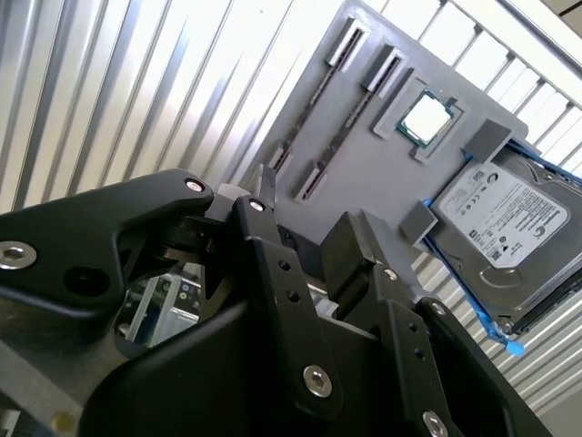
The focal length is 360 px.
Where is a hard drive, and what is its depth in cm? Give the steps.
Location: (507, 234)
Edges: (460, 278), (574, 184)
Apparent size = √((574 − 460)² + (278 − 184)²) = 148 px
Physical size ≈ 10.1 cm
Depth = focal length × physical size / apparent size = 360 × 10.1 / 148 = 24.6 cm
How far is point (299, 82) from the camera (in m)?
0.30
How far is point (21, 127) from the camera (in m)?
0.30
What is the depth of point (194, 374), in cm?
6.1
